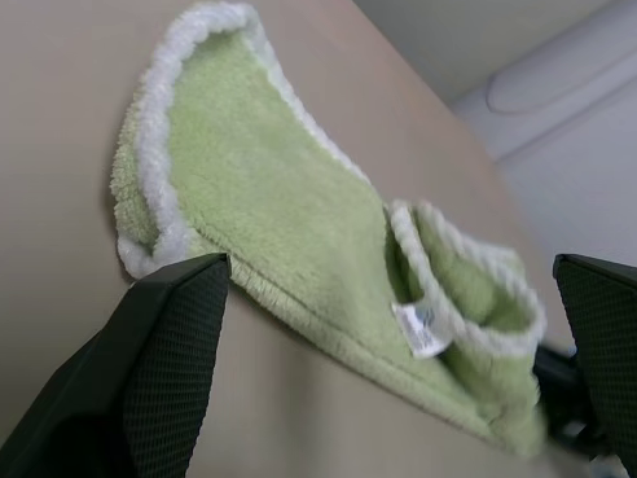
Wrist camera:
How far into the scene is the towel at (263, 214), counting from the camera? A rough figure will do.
It's roughly 19 centimetres from the lens.
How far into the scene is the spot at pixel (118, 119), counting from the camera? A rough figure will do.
It's roughly 17 centimetres from the lens.
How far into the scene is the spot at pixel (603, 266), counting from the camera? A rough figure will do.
It's roughly 9 centimetres from the lens.
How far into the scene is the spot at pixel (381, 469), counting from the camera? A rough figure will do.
It's roughly 20 centimetres from the lens.
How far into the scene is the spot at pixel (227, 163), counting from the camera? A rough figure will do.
It's roughly 19 centimetres from the lens.
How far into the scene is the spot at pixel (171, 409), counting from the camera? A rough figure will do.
It's roughly 7 centimetres from the lens.
